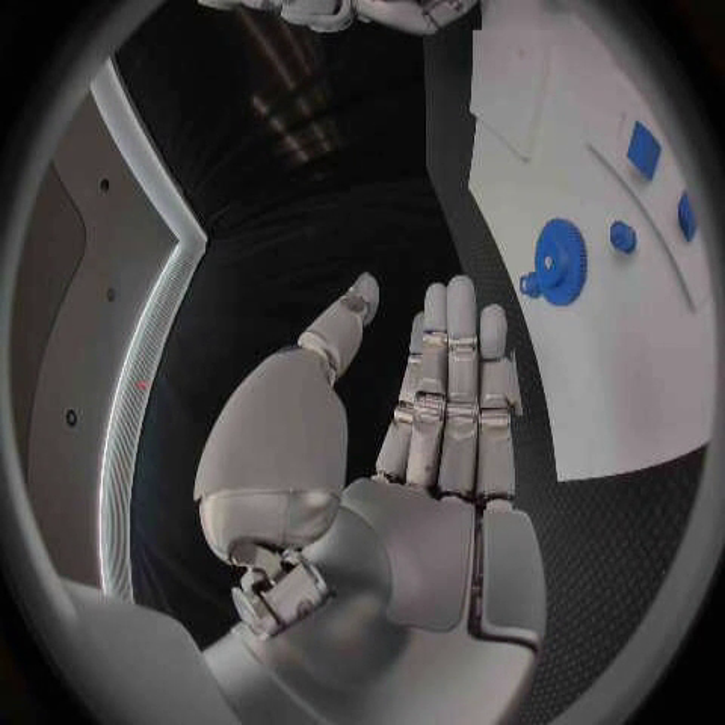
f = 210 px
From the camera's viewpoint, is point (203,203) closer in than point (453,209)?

no

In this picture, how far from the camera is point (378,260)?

92.2 cm

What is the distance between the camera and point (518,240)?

18.9 cm

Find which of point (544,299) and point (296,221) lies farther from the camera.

point (296,221)

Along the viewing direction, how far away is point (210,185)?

95.6 cm

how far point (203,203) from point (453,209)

162.9 cm

